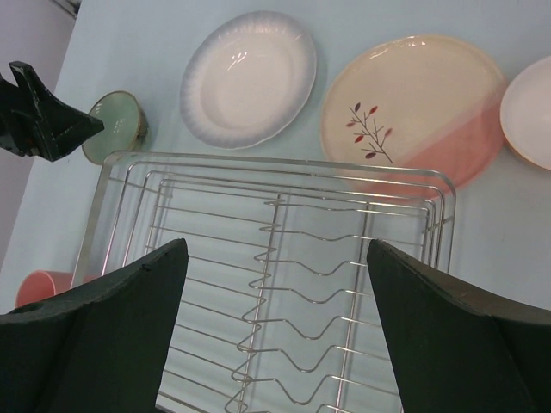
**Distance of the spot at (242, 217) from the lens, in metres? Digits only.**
0.458

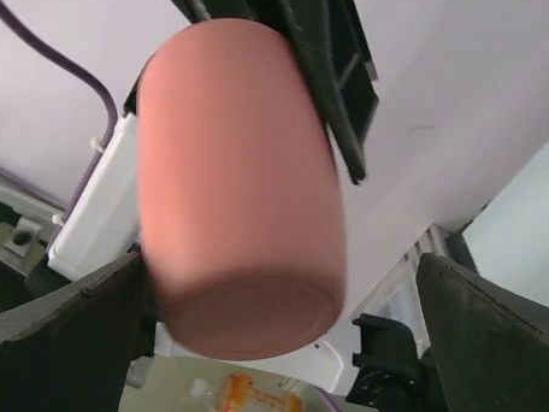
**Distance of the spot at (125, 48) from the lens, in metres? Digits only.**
0.625

